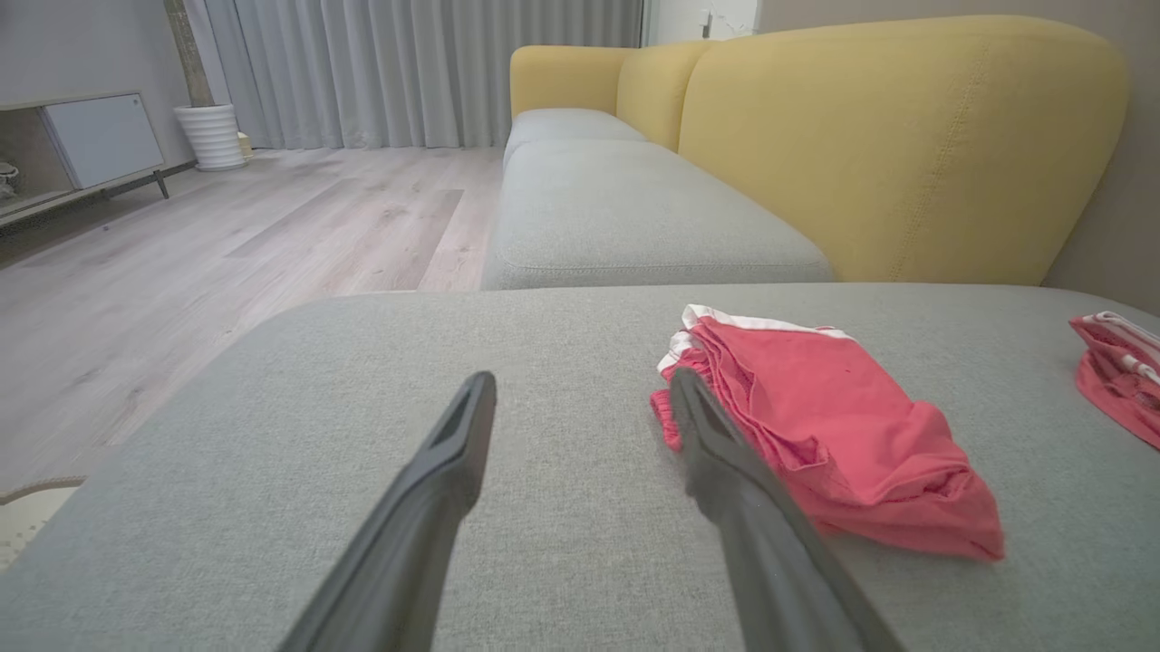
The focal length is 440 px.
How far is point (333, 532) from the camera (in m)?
0.232
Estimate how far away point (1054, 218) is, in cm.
61.2
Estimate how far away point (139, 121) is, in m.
1.921
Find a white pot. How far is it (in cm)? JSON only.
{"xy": [212, 135], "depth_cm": 260.1}
